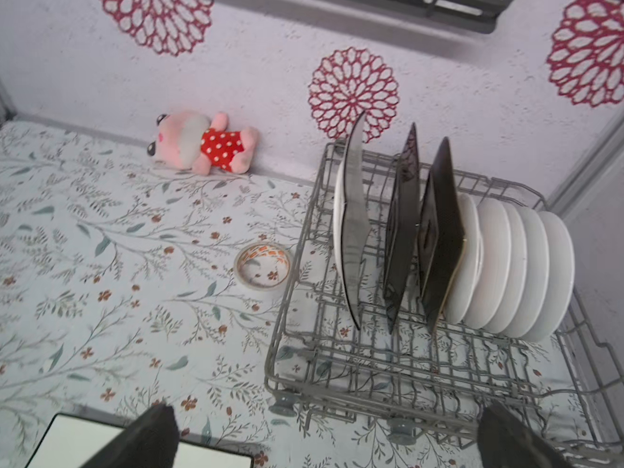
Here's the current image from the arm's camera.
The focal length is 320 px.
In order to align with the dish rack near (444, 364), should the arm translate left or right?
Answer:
Right
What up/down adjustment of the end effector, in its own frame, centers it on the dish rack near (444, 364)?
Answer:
Down 10.3 inches
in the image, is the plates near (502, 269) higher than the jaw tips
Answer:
Yes
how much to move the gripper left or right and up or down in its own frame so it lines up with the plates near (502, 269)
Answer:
Right 8.4 inches, down 4.5 inches
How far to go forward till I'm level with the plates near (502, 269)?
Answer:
10.4 inches
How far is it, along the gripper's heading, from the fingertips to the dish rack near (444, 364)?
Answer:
10.5 inches
